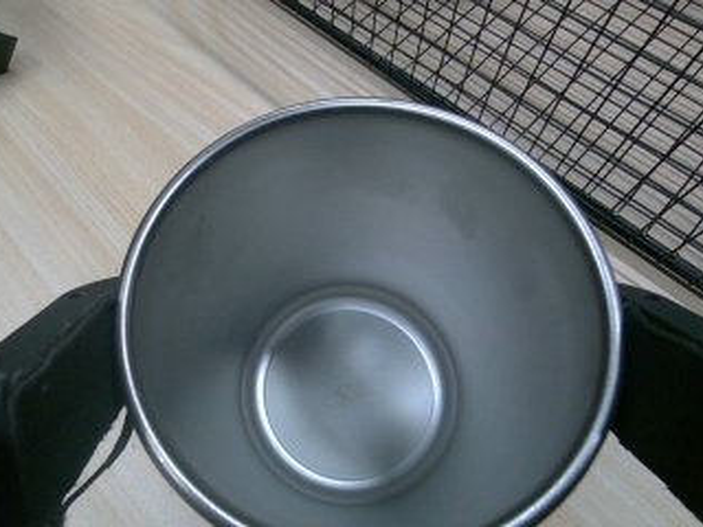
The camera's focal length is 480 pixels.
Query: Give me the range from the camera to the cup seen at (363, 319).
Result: around 124 mm
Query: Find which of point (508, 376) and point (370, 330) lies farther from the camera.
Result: point (370, 330)
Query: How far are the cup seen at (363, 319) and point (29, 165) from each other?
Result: around 190 mm
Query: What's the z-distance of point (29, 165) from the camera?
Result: around 214 mm
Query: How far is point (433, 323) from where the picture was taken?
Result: around 118 mm
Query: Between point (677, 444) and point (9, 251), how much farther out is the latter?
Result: around 123 mm
